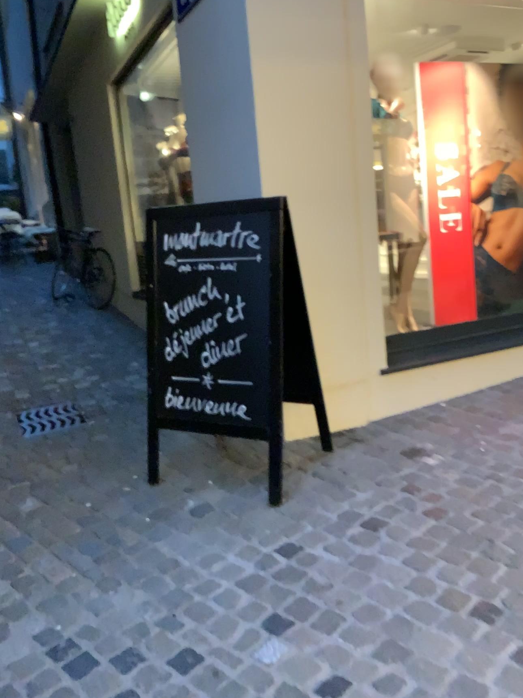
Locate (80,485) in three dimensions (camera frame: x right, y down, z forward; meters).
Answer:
(-0.83, 0.62, 3.00)

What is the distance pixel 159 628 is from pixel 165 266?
1.50 m

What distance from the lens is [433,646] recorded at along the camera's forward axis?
1775 millimetres

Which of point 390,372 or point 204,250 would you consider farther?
point 390,372

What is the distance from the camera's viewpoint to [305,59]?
3.09 m

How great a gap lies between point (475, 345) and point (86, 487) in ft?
7.63

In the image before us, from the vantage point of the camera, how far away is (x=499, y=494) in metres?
2.58

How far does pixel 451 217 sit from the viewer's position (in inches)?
178

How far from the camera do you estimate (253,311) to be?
263 centimetres

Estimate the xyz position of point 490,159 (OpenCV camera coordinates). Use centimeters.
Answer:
(164, -135, 461)

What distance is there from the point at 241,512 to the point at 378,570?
0.66 m

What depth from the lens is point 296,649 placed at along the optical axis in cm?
182

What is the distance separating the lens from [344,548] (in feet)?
7.51

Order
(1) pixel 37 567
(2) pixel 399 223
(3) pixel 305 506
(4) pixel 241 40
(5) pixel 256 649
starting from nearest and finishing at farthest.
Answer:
(5) pixel 256 649
(1) pixel 37 567
(3) pixel 305 506
(4) pixel 241 40
(2) pixel 399 223

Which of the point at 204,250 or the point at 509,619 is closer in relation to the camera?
the point at 509,619

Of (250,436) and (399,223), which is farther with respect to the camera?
(399,223)

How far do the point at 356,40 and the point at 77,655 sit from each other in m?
2.88

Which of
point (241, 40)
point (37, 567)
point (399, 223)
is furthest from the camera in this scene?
point (399, 223)

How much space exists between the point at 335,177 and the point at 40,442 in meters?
2.10

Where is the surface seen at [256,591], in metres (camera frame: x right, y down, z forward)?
(-0.02, 0.77, 2.10)

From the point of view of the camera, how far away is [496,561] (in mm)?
2135

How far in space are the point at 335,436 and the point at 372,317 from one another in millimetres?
652

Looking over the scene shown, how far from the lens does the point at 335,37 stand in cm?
313
